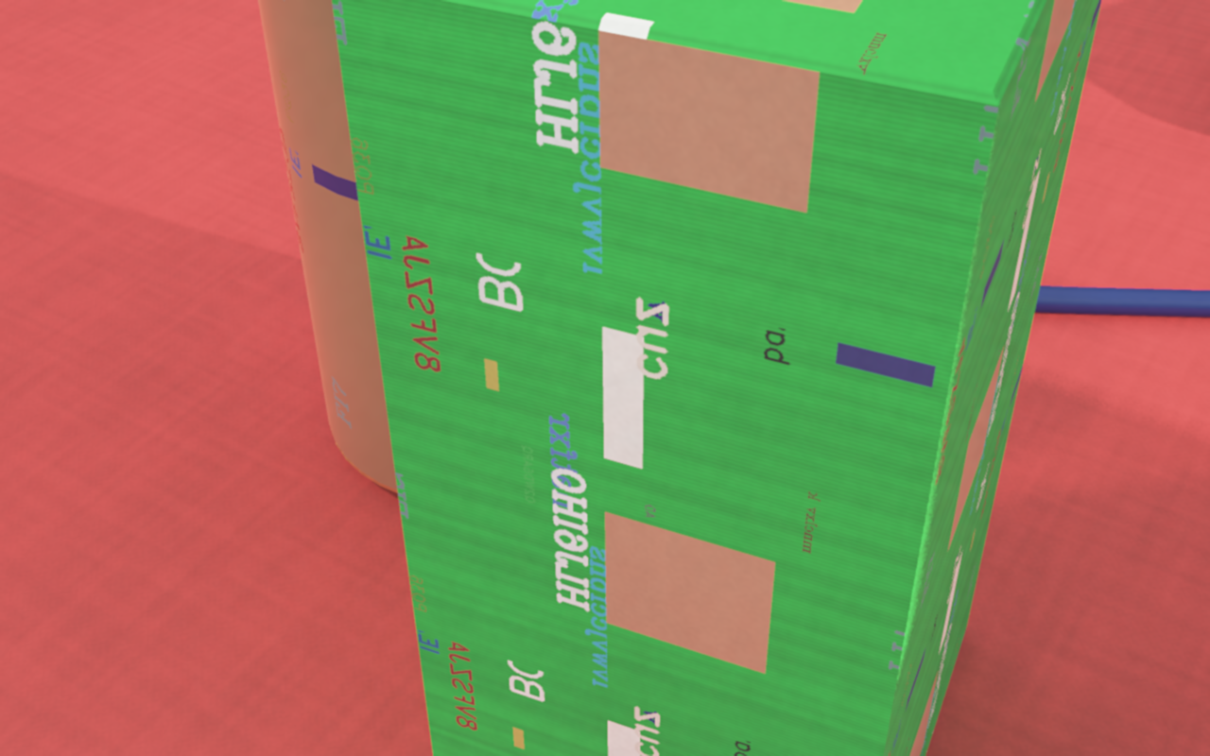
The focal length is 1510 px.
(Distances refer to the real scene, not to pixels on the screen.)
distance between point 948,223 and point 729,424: 35 mm
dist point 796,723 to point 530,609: 35 mm
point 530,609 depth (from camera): 189 mm
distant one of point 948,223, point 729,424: Point 729,424
